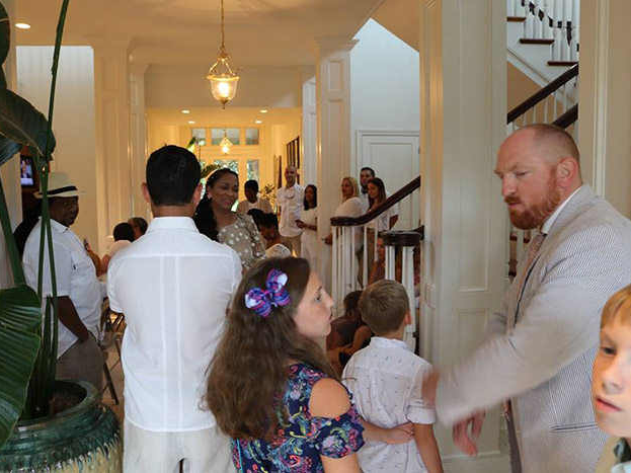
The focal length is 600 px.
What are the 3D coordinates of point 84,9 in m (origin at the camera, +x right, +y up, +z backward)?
(-2.29, 2.25, -5.95)

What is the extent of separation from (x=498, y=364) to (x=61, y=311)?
76.0 inches

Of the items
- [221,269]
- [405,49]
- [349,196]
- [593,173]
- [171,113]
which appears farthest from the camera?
[171,113]

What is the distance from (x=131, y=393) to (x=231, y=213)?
1521 millimetres

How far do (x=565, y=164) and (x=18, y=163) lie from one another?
2296mm

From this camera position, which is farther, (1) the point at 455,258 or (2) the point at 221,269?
(1) the point at 455,258

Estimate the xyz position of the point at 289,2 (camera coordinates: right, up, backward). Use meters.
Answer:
(-0.26, 2.28, -5.88)

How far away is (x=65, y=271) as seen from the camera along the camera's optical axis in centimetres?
262

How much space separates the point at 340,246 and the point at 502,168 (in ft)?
11.3

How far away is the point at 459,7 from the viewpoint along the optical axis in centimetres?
325

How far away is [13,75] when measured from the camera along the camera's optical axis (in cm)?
270

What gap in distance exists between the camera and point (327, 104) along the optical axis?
7176 millimetres

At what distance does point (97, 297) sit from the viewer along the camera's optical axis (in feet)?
9.30

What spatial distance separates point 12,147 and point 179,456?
1.20 m

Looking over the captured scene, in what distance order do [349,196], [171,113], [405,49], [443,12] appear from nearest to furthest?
[443,12]
[349,196]
[405,49]
[171,113]

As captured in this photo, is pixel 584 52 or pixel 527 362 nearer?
pixel 527 362

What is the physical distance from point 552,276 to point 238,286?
2.68 ft

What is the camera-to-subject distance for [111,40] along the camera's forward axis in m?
7.06

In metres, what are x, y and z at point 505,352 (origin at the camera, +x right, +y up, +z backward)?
(0.47, -0.29, -1.49)

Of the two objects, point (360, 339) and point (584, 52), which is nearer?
point (584, 52)

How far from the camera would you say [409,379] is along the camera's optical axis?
229 cm

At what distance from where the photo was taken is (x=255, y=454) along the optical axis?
1493 millimetres

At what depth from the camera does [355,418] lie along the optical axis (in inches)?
55.8
